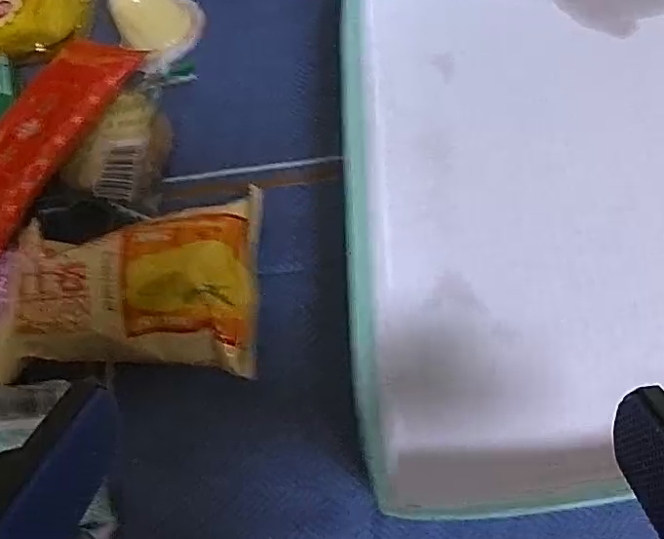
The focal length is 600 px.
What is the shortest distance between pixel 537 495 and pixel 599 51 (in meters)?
0.170

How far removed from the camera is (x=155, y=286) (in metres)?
0.184

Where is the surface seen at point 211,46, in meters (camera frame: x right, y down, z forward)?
(-0.058, -0.104, 0.265)

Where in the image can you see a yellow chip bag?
(146, 295)

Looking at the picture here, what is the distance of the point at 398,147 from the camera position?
21.6 centimetres

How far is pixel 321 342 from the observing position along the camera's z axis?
19.8 cm

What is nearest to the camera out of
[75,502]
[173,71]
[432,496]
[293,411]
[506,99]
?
[75,502]

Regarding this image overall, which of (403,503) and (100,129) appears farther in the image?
(100,129)

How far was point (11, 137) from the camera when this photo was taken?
22.6cm

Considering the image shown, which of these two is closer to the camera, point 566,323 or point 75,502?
point 75,502

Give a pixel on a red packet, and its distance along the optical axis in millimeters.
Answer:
(29,149), 219 millimeters

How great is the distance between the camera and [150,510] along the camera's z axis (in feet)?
0.619

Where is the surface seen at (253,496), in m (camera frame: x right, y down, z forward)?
(-0.026, 0.074, 0.183)

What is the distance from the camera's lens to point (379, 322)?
7.61 inches

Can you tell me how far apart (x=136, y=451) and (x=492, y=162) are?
0.163 metres

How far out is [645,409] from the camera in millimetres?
92

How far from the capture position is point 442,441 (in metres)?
0.175

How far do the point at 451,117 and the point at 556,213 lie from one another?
0.055 metres

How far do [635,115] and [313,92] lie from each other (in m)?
0.130
